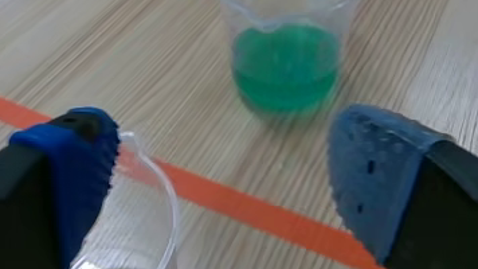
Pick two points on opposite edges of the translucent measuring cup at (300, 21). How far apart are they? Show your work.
True size ~ 7.6 cm
Endpoints: (230, 36), (353, 10)
Apparent size = sqrt((353 - 230)**2 + (36 - 10)**2) = 126 px
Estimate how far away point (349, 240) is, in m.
0.283
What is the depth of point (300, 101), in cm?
35.1
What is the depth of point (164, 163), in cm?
34.2
